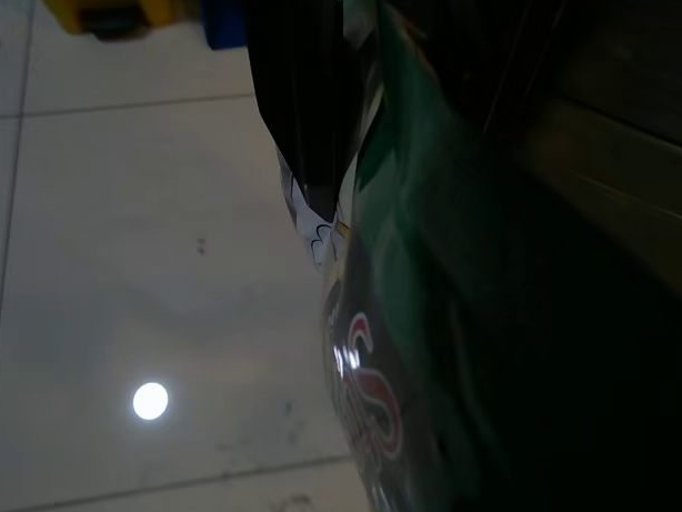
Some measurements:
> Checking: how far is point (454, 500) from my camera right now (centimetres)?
about 6.8 cm
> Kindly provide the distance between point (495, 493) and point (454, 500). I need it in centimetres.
about 0.8 cm
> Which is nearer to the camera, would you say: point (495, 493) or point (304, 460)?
point (495, 493)
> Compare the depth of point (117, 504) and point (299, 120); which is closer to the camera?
point (299, 120)
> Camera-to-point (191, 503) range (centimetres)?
about 43.4 cm
